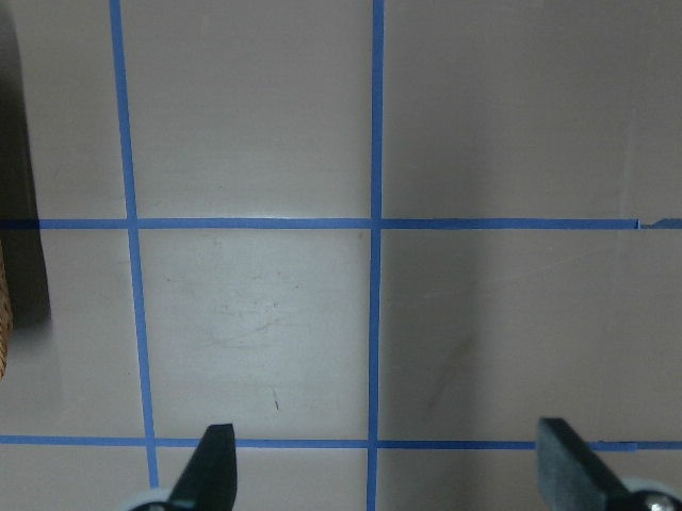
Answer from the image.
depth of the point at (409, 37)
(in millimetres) roughly 446 mm
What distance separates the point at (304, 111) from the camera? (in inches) roughly 18.1 in
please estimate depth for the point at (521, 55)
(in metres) roughly 0.447 m
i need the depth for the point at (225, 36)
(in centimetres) roughly 44.8 cm
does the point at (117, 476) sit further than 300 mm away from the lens yep
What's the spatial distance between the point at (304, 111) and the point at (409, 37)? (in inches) roughly 4.6 in
